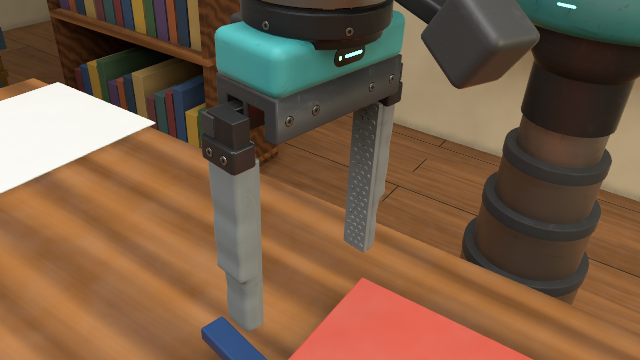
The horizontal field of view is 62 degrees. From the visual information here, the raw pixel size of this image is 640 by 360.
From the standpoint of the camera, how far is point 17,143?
26.36 inches

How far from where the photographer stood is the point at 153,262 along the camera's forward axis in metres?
0.502

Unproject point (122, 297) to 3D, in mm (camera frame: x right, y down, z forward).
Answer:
(-171, 102, 463)

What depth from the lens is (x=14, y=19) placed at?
3.338m

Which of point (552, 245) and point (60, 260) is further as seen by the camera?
point (552, 245)

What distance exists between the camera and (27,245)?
0.514 meters

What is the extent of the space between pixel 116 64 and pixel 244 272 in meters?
2.042

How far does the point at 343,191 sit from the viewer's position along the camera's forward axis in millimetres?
1982

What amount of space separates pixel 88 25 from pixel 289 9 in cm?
197.2

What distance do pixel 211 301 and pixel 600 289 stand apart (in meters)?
1.490

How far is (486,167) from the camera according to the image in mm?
2177

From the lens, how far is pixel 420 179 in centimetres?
207.7

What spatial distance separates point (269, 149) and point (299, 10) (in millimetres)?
1926

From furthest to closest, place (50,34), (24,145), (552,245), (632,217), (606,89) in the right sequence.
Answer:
(50,34), (632,217), (24,145), (552,245), (606,89)

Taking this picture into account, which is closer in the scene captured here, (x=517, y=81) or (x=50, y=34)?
(x=517, y=81)

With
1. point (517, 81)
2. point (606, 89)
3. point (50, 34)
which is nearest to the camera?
point (606, 89)

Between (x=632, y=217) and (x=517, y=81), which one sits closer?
(x=632, y=217)

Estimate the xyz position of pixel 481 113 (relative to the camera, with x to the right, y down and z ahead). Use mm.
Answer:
(671, -276, 2220)

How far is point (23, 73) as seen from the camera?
2.767 m

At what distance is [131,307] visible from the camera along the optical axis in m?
0.454

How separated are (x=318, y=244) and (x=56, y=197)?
293 mm

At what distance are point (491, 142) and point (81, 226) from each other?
6.471ft

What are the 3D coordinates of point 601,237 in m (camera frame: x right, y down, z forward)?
(0.958, 0.196, 1.818)
